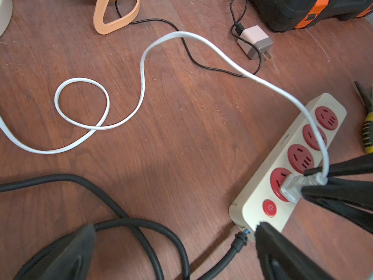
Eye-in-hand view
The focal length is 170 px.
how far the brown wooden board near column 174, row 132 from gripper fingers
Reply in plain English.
13.0 cm.
